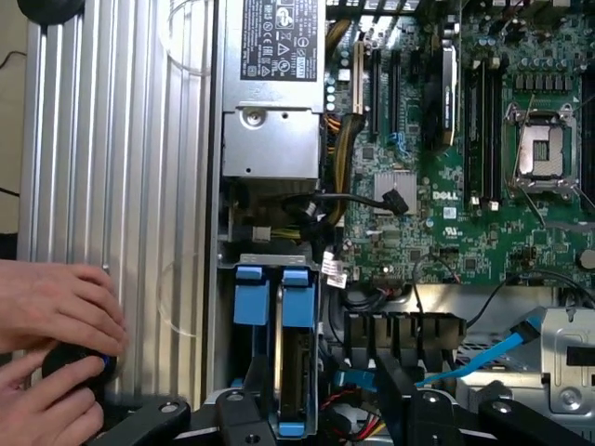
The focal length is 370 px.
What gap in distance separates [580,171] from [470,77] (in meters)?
0.155

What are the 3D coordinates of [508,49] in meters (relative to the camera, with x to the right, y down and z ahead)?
(0.227, -0.191, 0.389)

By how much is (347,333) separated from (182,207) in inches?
8.94

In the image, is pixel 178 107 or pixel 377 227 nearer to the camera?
pixel 377 227

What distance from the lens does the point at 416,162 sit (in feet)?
1.273

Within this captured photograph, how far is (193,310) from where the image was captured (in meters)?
0.408

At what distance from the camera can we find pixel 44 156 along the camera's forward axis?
0.413 m

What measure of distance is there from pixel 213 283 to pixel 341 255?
18.3 cm

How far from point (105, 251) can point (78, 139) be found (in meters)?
0.131

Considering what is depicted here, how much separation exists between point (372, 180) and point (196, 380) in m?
0.292

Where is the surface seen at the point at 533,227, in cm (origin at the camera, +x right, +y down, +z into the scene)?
(25.1, 0.0, 38.6)

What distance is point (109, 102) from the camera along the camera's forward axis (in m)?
0.415

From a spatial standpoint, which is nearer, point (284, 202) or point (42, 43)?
point (284, 202)

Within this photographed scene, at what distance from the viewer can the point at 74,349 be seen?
0.359 meters

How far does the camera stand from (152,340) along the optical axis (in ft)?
1.336

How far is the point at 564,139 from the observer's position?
0.387 metres

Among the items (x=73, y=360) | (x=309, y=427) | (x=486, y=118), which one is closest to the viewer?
(x=309, y=427)

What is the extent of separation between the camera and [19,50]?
1278 mm

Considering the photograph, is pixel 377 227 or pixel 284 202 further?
pixel 377 227

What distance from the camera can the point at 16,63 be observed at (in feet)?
4.191

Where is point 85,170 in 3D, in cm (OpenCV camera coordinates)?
(-23.9, -6.5, 41.2)

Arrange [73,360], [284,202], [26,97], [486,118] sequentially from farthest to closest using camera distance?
[26,97] > [486,118] > [73,360] > [284,202]

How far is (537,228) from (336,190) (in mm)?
238
